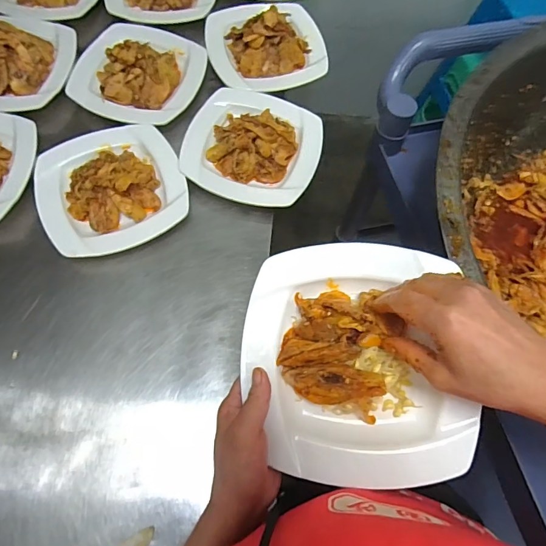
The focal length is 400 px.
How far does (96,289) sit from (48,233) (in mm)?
96

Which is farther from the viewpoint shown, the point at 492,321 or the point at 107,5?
the point at 107,5

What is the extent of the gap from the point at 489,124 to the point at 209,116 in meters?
0.402

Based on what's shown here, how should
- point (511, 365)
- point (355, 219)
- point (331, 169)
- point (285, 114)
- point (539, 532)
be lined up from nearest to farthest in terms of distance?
point (511, 365) < point (539, 532) < point (285, 114) < point (355, 219) < point (331, 169)

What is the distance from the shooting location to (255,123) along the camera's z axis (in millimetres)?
573

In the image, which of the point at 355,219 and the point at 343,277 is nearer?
the point at 343,277

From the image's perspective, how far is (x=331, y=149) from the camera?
1.535 m

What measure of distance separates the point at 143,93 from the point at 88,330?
14.51 inches

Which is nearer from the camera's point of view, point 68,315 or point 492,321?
point 492,321

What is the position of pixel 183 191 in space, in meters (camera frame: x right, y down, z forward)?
(-0.129, -0.119, 0.579)

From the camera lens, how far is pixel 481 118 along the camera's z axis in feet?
1.710

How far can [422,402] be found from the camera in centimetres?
35.5

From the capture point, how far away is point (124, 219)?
56.0cm

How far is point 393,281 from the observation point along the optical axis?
35.8cm

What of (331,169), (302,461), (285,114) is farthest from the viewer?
(331,169)

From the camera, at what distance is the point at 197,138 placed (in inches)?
23.83

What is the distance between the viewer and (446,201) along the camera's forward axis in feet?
1.315

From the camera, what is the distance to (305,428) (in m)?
0.348

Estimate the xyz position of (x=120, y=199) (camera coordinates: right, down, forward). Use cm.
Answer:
(-21.2, -10.2, 55.2)

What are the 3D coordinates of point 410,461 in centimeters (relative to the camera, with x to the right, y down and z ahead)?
(11.7, 16.1, 34.0)

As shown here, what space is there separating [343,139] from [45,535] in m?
1.452

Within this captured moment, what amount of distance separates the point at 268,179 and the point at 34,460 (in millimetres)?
469

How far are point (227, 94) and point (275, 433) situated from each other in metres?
0.515
